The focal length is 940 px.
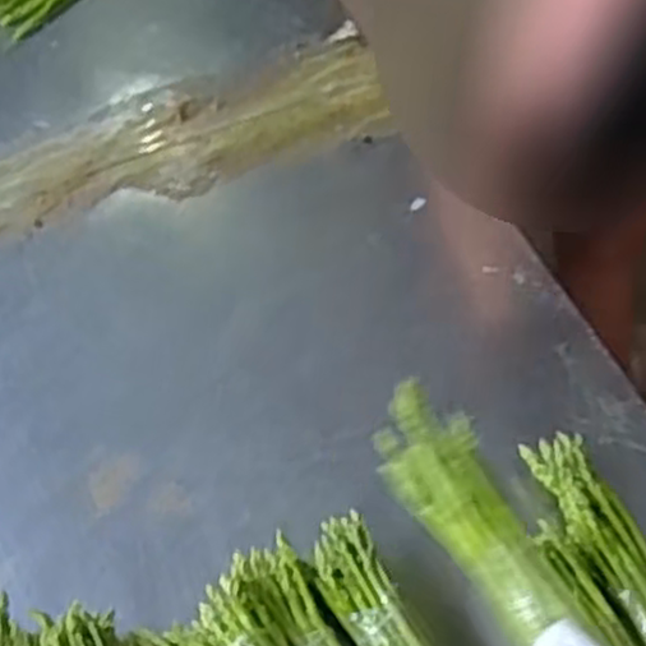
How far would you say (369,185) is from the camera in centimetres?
83.9

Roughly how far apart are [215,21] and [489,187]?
0.334m

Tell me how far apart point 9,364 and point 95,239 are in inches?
5.55

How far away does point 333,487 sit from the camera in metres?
0.656

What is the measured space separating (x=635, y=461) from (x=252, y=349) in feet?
0.958

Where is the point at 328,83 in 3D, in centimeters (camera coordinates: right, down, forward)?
(0.2, -21.8, 91.6)

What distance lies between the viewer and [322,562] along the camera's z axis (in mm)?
590

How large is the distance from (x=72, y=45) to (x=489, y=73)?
1.384 ft

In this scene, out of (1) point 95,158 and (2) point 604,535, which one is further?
(1) point 95,158

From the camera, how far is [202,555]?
62.8 centimetres

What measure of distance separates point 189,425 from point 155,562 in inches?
4.50

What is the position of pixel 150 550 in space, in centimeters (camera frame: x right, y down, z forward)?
(-12.1, 16.0, 63.3)

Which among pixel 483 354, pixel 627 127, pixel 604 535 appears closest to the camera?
pixel 604 535

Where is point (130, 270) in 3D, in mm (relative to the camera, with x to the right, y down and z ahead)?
(-164, -43, 795)

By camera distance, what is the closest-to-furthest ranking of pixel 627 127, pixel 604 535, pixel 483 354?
pixel 604 535 → pixel 483 354 → pixel 627 127

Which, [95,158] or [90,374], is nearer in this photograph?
[90,374]

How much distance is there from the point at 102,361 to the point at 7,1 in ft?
1.612

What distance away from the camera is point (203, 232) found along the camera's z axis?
2.683ft

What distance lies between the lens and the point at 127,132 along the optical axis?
90.4 cm

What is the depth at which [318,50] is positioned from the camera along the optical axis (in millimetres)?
947

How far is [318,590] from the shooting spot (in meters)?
0.580

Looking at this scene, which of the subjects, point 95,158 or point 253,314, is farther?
point 95,158

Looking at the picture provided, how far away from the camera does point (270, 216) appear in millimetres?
825
